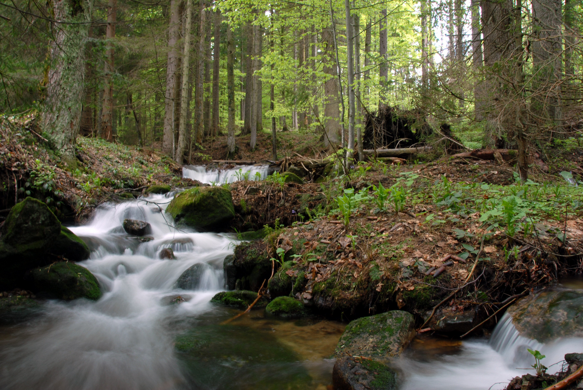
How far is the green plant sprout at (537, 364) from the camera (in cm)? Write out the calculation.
Edge pixels: (531, 349), (538, 376)
Physical span ≈ 19.3 cm
Span in the image = √((538 − 531)² + (376 − 349)²) = 28 px
Focal length ≈ 340 px
Distance from the camera = focal length × physical span ÷ span in the image = 340 × 19.3 ÷ 28 = 234.4 cm
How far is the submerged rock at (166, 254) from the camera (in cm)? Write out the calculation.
Edge pixels: (159, 256), (175, 256)
Physical span ≈ 32.9 cm
Span in the image = 175 − 159 = 16 px
Distance from the camera = focal length × physical span ÷ span in the image = 340 × 32.9 ÷ 16 = 699.1 cm
